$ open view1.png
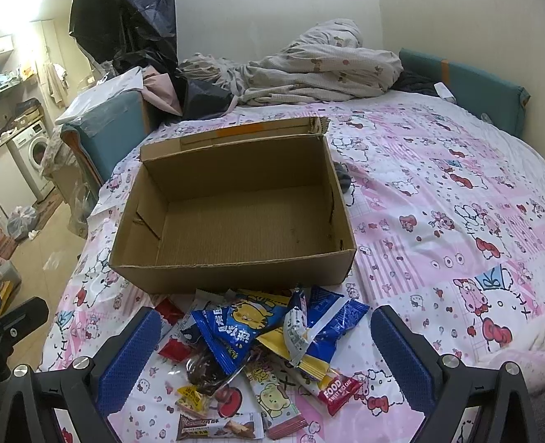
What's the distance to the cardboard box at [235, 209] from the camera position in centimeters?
40.2
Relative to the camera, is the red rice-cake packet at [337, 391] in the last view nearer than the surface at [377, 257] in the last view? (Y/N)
Y.
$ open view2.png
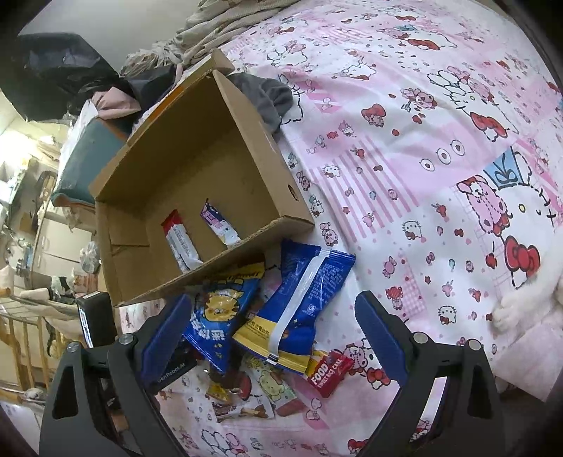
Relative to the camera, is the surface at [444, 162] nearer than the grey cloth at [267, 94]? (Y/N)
Y.
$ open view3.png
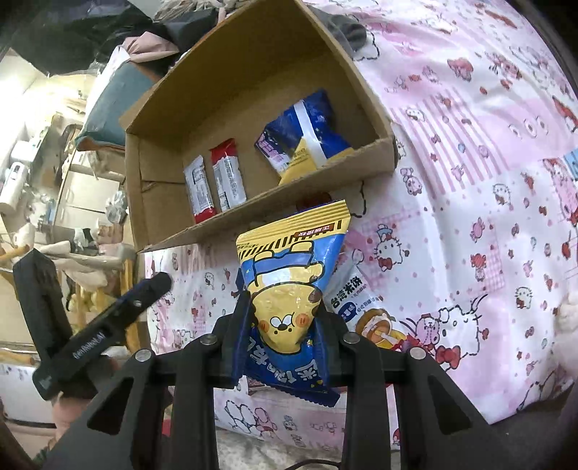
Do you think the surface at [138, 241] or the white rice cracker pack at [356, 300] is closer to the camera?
white rice cracker pack at [356, 300]
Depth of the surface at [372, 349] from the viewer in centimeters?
6.8
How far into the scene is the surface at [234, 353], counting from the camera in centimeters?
7.2
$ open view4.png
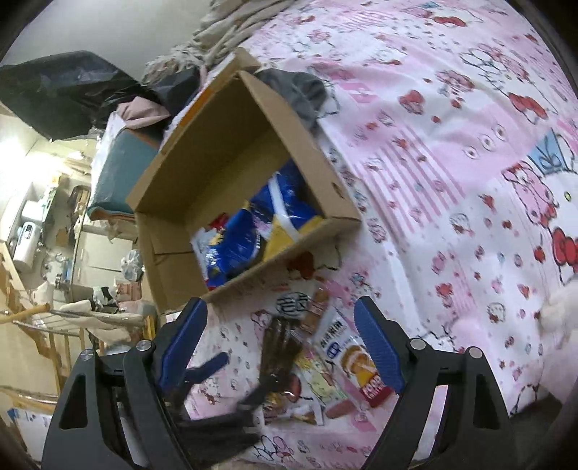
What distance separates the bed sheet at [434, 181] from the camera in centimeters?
15.9
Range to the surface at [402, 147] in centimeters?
18.6
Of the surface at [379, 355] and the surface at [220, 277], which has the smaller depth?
surface at [379, 355]
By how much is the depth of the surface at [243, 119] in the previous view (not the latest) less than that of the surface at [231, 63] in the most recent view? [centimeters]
4.1
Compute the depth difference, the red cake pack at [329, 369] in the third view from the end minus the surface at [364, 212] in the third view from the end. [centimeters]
-3.9
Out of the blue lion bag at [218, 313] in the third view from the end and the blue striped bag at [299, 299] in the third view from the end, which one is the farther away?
blue lion bag
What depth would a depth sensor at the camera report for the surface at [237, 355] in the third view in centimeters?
7.3
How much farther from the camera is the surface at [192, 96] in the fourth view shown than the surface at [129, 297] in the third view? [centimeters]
58.3
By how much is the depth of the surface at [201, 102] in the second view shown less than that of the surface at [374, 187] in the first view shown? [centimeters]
22.0
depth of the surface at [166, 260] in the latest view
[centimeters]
32.4
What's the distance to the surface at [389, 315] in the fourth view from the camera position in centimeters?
17.1
